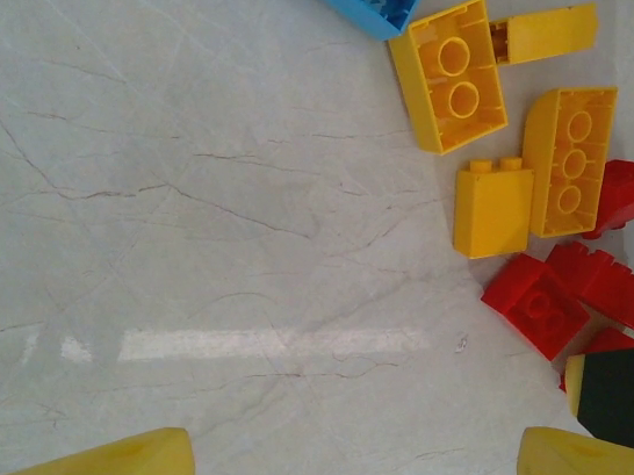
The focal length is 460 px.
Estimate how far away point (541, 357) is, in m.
0.267
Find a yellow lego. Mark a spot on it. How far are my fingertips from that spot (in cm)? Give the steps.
Where the fingertips would meet: at (356, 451), depth: about 9.3 cm
Yellow lego: at (445, 59), depth: about 17.1 cm
Ahead = object depth - fingertip depth = 17.1 - 9.3 = 7.8 cm
Right of the fingertips: about 3.4 cm
Down from the fingertips: about -11.8 cm
Straight-line distance = sqrt(ahead^2 + right^2 + down^2) = sqrt(7.8^2 + 3.4^2 + (-11.8)^2) = 14.5 cm
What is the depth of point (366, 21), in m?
0.157
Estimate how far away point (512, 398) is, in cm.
27.1
